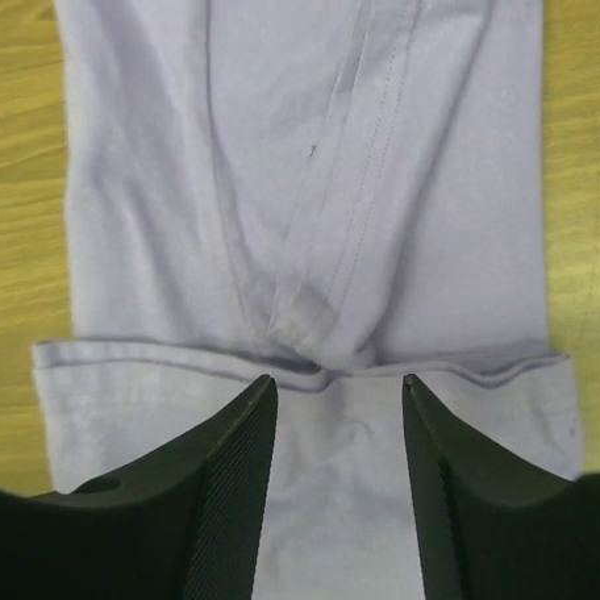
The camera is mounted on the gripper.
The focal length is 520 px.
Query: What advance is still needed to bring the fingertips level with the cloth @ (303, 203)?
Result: Approximately 11.1 centimeters.
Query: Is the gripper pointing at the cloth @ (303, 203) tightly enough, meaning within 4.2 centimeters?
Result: Yes.
